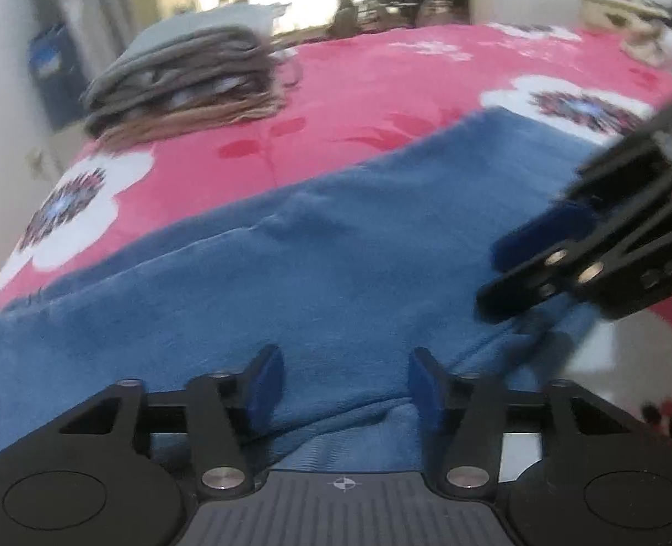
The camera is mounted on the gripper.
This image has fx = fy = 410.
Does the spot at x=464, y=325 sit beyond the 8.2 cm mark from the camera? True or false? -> True
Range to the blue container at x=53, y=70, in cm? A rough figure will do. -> 110 cm, roughly.
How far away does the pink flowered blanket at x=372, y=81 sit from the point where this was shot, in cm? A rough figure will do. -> Depth: 49 cm.
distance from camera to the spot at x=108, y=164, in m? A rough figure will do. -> Depth: 0.42 m.
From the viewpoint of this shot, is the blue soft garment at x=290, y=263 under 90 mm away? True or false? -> False
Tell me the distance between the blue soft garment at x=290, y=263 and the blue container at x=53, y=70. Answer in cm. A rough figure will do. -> My estimate is 153 cm.
